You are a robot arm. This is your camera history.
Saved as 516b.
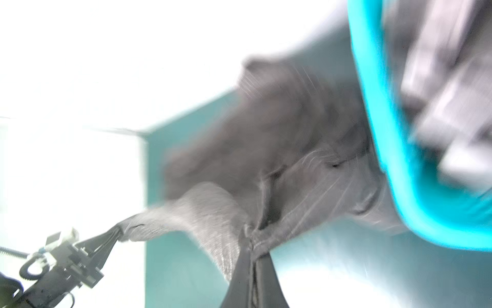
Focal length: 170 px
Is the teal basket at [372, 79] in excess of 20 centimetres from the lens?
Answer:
no
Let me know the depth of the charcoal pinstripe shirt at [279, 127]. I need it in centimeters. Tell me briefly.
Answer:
Close to 36.1 centimetres.
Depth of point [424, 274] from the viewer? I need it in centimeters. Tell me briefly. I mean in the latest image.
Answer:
Close to 22.0 centimetres.
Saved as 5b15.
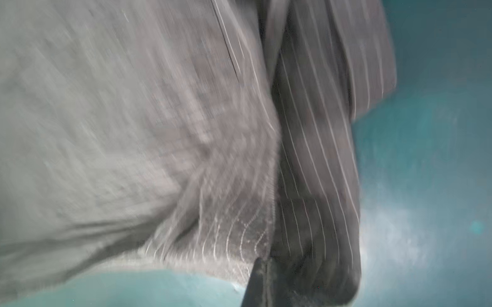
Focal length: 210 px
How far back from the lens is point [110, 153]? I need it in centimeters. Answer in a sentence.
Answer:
Its depth is about 28.8 centimetres.
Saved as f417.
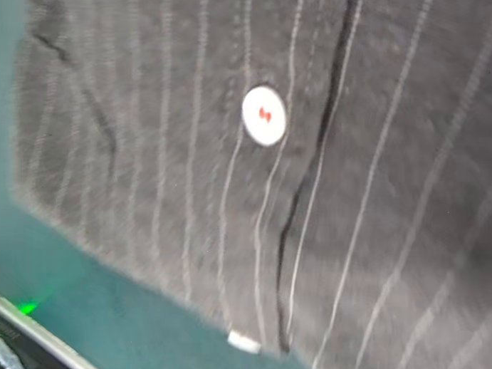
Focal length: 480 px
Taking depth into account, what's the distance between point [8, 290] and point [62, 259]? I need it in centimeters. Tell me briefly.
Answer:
Just about 9.8 centimetres.
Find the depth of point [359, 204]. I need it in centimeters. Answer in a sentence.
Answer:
That's 11.8 centimetres.
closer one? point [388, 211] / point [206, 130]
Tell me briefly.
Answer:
Closer: point [388, 211]
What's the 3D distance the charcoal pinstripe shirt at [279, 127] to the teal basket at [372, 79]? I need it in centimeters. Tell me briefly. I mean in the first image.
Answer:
Looks like 21.8 centimetres.
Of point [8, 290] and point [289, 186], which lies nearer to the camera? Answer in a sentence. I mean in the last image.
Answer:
Pretty sure it's point [289, 186].
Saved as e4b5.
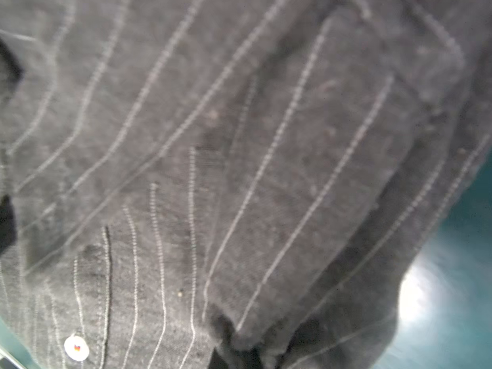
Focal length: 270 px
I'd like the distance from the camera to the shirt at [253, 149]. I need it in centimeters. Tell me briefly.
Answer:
Around 7.0 centimetres.
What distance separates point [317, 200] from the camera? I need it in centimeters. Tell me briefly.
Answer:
Approximately 7.3 centimetres.
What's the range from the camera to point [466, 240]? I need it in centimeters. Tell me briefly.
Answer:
Close to 7.8 centimetres.
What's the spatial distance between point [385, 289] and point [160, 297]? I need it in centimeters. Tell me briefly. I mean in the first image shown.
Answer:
roughly 68.4 centimetres
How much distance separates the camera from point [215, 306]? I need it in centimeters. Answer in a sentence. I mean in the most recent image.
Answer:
It's roughly 9.1 centimetres from the lens.
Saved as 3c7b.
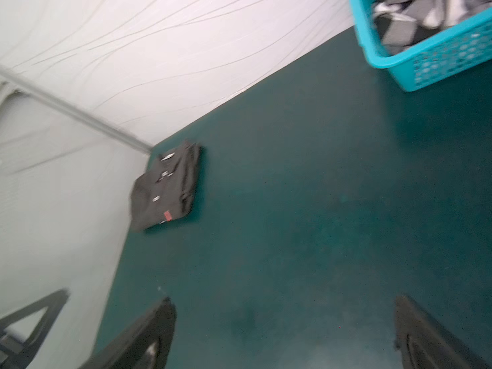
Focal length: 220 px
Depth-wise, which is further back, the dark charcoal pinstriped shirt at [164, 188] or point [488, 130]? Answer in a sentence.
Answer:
The dark charcoal pinstriped shirt at [164, 188] is further.
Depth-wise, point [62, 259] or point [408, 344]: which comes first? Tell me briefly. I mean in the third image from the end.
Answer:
Point [408, 344], by the look of it.
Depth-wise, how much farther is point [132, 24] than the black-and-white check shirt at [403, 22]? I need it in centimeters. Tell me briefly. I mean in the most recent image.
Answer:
Just about 27.6 centimetres.
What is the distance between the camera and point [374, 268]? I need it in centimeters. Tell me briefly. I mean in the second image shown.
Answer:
Around 19.5 centimetres.
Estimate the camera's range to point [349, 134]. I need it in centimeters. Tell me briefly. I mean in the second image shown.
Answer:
About 18.0 centimetres.
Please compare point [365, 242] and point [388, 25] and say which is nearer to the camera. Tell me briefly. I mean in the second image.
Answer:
Point [388, 25], I think.
